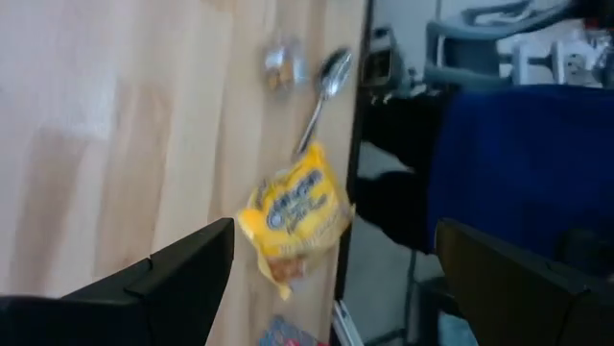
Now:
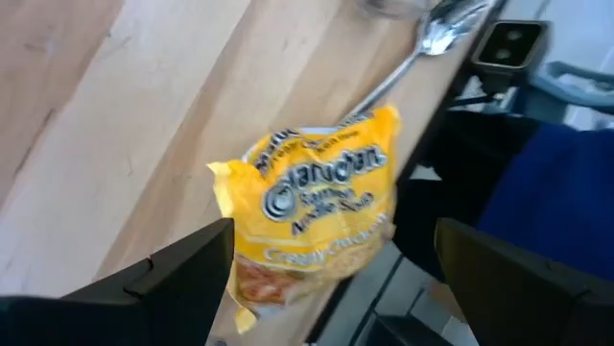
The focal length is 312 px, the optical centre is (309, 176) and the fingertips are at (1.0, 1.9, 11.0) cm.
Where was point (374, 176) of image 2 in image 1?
[321, 184]
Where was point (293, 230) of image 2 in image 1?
[288, 232]
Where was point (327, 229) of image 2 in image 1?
[308, 224]
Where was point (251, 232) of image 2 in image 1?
[267, 241]
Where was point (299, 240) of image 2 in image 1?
[295, 236]
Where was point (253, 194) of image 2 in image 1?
[260, 222]
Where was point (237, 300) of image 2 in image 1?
[276, 282]
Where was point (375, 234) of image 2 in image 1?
[338, 216]
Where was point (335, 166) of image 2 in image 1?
[297, 189]
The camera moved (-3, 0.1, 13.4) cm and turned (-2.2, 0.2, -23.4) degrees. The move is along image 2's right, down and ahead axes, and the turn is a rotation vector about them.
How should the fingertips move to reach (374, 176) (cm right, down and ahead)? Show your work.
Match in image 1: (321, 184)
Lens distortion: small
With the camera's turn undone = (321, 184) rotated by (2.2, -0.2, 23.4) degrees = (318, 176)
Parallax in x = 318 - 374 = -56 px
Pixels from centre = 318 - 309 = 9 px
Depth = (focal length * move right - pixels from centre * move ahead) / parallax = (312 * (-3) - 9 * 13.4) / (-56) = (-936 - 120.6) / (-56) = -1056.6 / (-56) = 18.9 cm
Right of the camera = (x - centre x) * depth / focal length = (374 - 309) * 18.9 / 312 = 3.9 cm
Down from the camera = (y - centre y) * depth / focal length = (176 - 176) * 18.9 / 312 = 0.0 cm
Offset = (right, down, depth) - fingertips = (3.9, 0.0, 18.9) - (1.0, 1.9, 11.0) = (2.9, -1.9, 7.9) cm
Between the fingers? no
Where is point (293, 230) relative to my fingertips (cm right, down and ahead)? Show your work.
Match in image 1: (288, 232)
Lens distortion: small
With the camera's turn undone = (288, 232) rotated by (2.2, -0.2, 23.4) degrees = (269, 207)
Parallax in x = 269 - 293 = -24 px
Pixels from centre = 269 - 309 = -40 px
Depth = (focal length * move right - pixels from centre * move ahead) / parallax = (312 * (-3) - (-40) * 13.4) / (-24) = (-936 - (-536)) / (-24) = -400 / (-24) = 16.7 cm
Right of the camera = (x - centre x) * depth / focal length = (293 - 309) * 16.7 / 312 = -0.9 cm
Down from the camera = (y - centre y) * depth / focal length = (230 - 176) * 16.7 / 312 = 2.9 cm
Offset = (right, down, depth) - fingertips = (-0.9, 2.9, 16.7) - (1.0, 1.9, 11.0) = (-1.9, 1.0, 5.7) cm
Between the fingers? no
